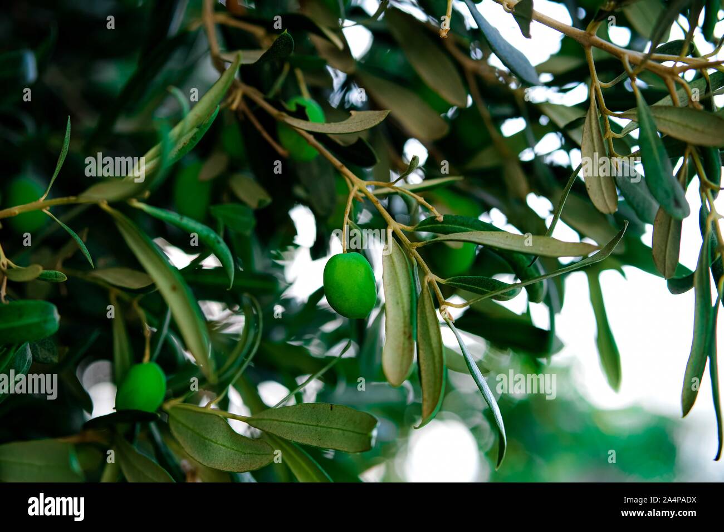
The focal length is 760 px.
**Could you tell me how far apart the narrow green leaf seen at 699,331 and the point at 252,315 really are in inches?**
~7.5 inches.

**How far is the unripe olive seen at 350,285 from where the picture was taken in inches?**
~10.2 inches.

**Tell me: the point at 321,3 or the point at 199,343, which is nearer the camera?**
The point at 199,343.

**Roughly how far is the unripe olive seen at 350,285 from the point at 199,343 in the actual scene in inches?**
~2.1 inches.

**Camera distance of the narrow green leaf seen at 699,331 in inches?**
~9.6 inches.

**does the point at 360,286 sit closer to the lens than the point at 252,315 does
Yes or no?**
Yes.

